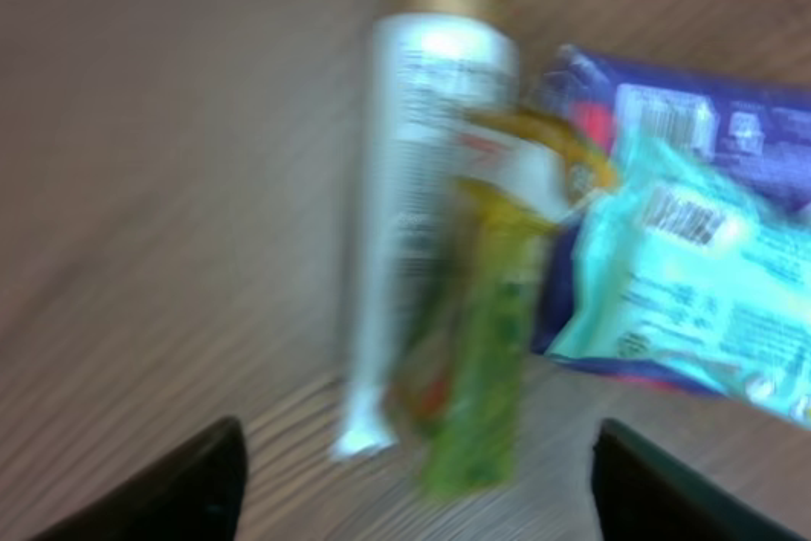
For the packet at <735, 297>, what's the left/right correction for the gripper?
Roughly 111 mm right for the packet at <735, 297>.
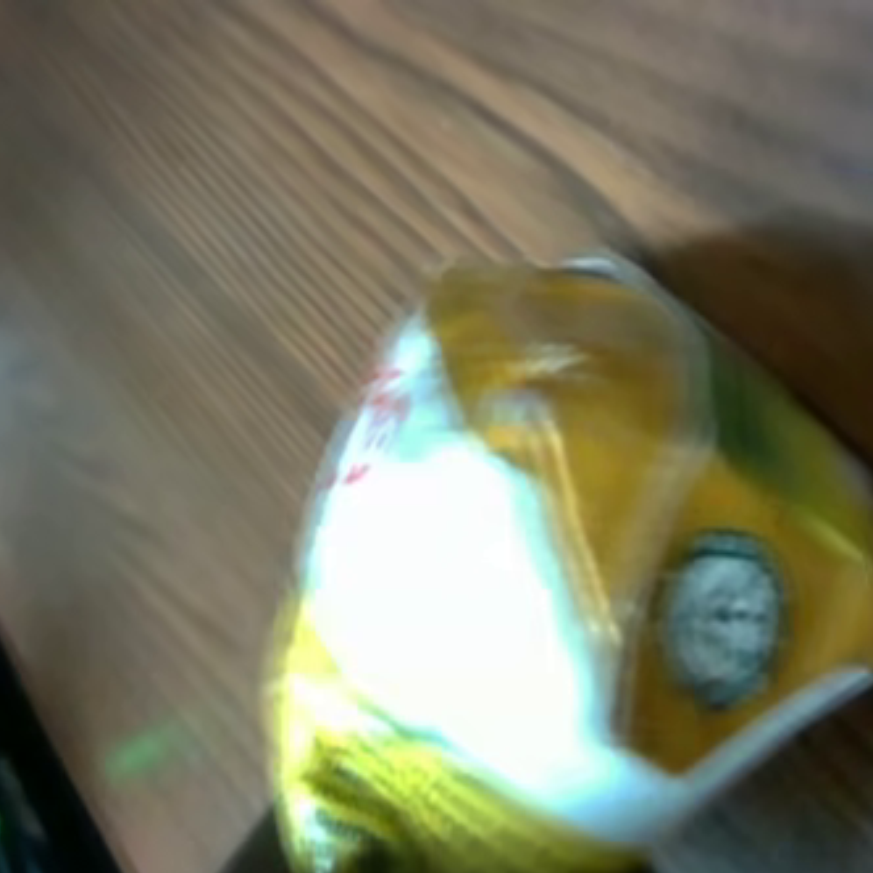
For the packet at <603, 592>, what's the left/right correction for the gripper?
Roughly 14 mm right for the packet at <603, 592>.
